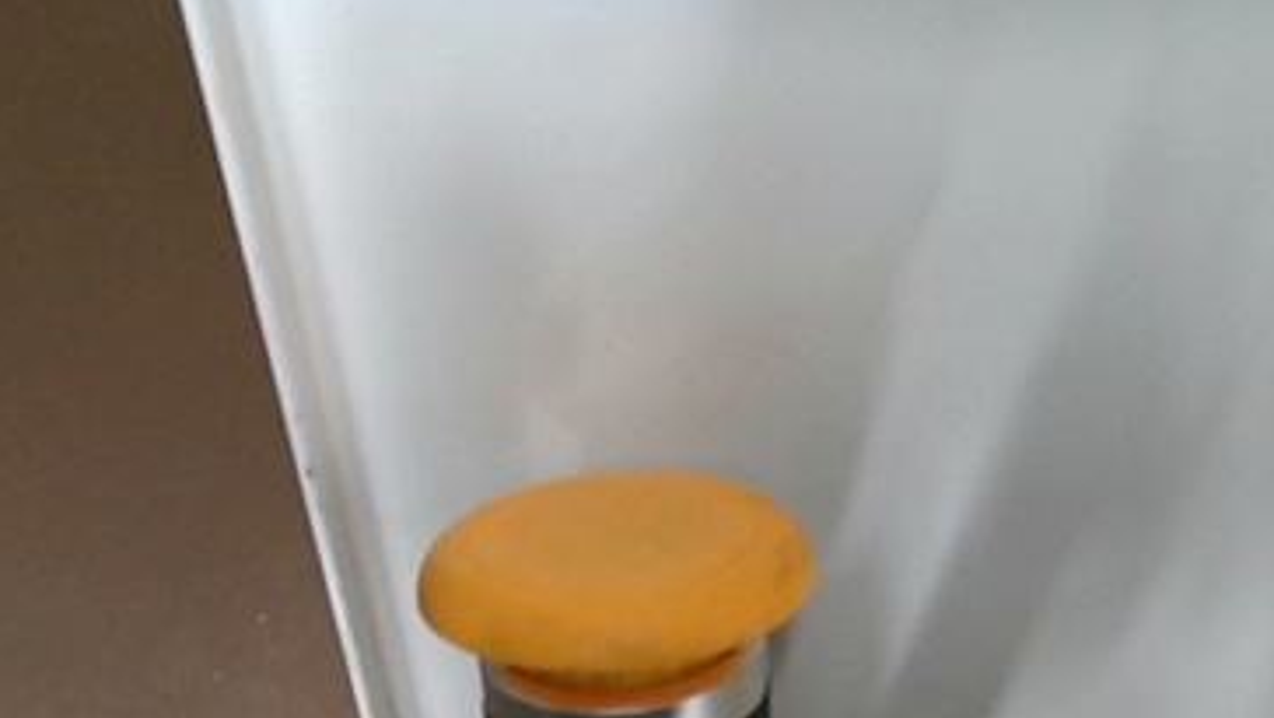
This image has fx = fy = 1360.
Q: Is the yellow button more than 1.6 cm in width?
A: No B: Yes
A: B
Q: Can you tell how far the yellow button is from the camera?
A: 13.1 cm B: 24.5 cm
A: A
